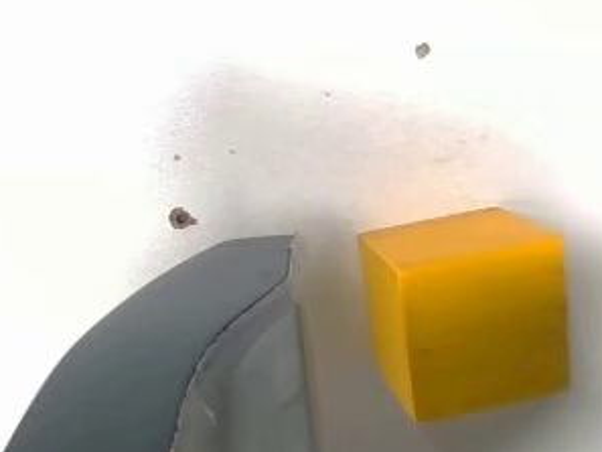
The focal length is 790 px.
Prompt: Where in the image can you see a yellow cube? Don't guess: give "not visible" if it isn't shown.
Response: (467, 311)

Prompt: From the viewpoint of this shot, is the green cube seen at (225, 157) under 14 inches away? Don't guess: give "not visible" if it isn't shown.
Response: not visible

